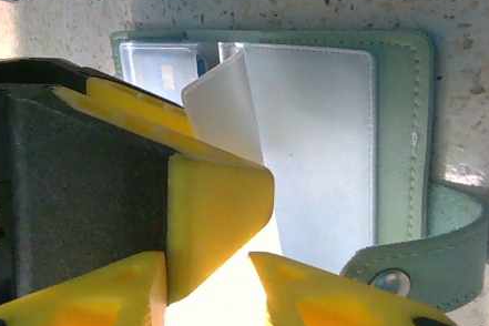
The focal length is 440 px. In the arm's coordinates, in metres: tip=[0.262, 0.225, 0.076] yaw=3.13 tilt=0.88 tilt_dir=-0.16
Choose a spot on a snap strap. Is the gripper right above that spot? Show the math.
Snap strap: at (430, 267)
Spot straight below the gripper: (207, 272)
Offset right in the picture ≈ 0.030 m
Offset up in the picture ≈ -0.003 m
Picture right, in the arm's axes = (cos(yaw), sin(yaw)) = (cos(3.13), sin(3.13)) = (-1.000, 0.012)
Picture up, in the arm's axes = (-sin(yaw), cos(yaw)) = (-0.012, -1.000)
Move = offset right * picture right + offset up * picture up = 0.030 * (-1.000, 0.012) + (-0.003) * (-0.012, -1.000) = (-0.030, 0.003) m
Target = tip + move = (0.262, 0.225) + (-0.030, 0.003) = (0.232, 0.228) m
Distance to move = sqrt((-0.030)^2 + 0.003^2) = 0.030 m
Lined up (within 0.02 m)? 0.030 >= 0.02, so no
